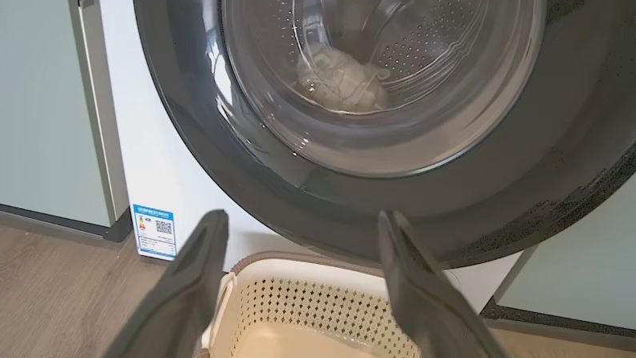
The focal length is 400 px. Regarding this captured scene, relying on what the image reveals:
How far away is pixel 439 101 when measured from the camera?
47.2 centimetres

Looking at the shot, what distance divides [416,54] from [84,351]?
0.622m

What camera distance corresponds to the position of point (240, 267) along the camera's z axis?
1.824ft

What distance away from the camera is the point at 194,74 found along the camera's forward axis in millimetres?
461

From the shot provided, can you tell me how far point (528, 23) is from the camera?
1.281 feet

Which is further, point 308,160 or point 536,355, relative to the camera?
point 536,355

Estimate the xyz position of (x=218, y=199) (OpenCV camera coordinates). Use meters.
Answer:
(-0.149, 0.031, 0.593)

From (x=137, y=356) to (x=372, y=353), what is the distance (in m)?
0.634

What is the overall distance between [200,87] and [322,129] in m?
0.160

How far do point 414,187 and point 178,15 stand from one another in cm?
33.6

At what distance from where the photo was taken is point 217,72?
18.50 inches

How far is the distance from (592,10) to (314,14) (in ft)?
0.896

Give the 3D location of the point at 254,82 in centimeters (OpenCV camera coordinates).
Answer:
(-7.9, -12.0, 49.0)

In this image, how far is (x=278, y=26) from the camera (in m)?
0.460

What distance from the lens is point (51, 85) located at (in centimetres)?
50.7

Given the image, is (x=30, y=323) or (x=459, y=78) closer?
(x=459, y=78)

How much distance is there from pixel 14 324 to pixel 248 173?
17.70 inches

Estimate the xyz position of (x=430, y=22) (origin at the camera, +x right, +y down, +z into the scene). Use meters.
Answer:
(0.124, -0.172, 0.432)

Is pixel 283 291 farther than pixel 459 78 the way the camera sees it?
Yes

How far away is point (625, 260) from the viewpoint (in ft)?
1.914

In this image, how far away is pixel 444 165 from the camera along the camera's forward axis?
0.475 meters
